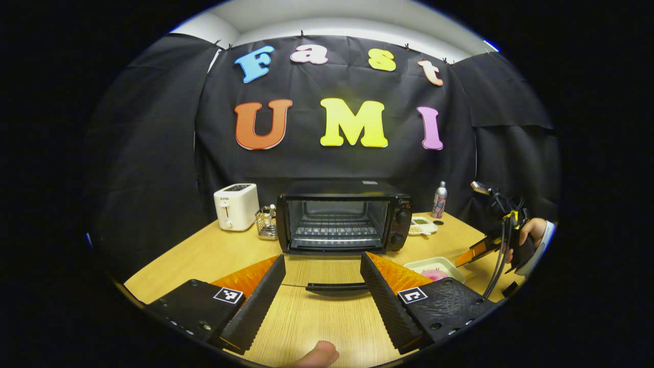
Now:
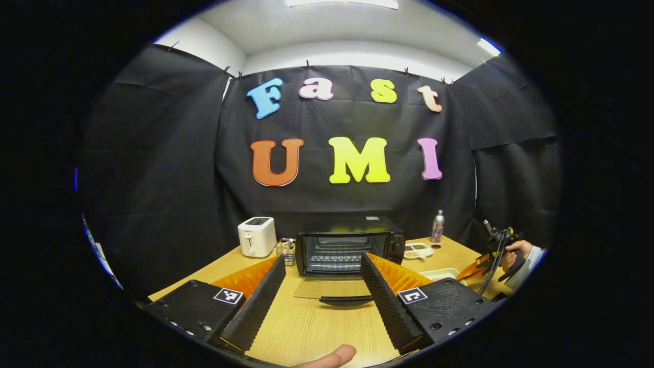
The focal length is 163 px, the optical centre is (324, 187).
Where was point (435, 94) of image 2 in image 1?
[436, 69]
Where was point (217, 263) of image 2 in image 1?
[193, 238]
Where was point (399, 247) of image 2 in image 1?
[405, 216]
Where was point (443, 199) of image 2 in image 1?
[443, 172]
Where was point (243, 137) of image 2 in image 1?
[228, 101]
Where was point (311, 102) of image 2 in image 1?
[303, 66]
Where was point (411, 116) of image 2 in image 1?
[410, 85]
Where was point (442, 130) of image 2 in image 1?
[443, 103]
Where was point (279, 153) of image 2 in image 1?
[265, 115]
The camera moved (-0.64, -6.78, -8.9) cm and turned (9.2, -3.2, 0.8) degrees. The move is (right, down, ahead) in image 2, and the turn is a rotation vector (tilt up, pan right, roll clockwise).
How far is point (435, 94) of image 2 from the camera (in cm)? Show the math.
Same point in image 1: (436, 69)
Lens distortion: too large to triangulate
Depth ≈ 77.3 cm
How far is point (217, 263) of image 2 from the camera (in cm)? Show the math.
Same point in image 1: (193, 238)
Lens distortion: too large to triangulate
Depth ≈ 46.1 cm
